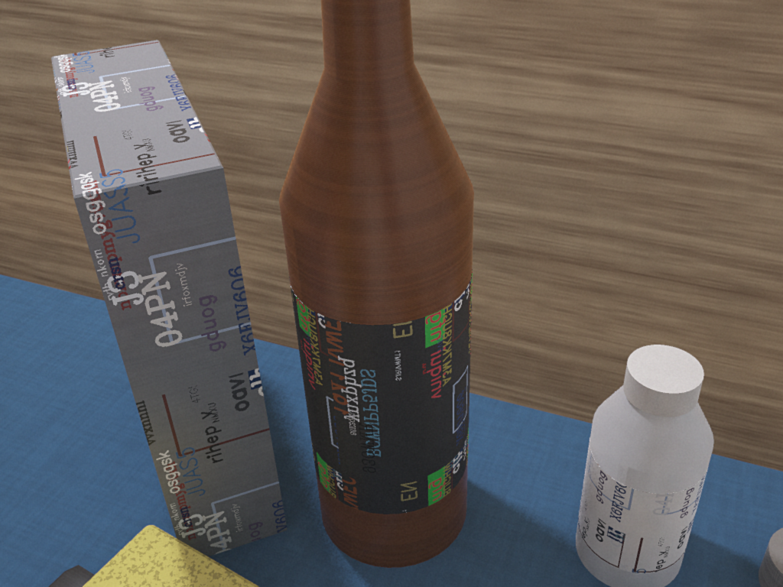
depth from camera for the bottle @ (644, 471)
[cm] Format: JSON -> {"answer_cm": 33.6}
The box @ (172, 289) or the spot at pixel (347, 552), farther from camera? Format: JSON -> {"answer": "spot at pixel (347, 552)"}
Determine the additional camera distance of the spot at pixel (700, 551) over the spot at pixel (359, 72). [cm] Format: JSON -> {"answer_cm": 12.3}
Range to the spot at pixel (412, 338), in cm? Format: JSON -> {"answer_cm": 31.7}
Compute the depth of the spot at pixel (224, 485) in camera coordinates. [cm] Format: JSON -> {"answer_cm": 38.4}
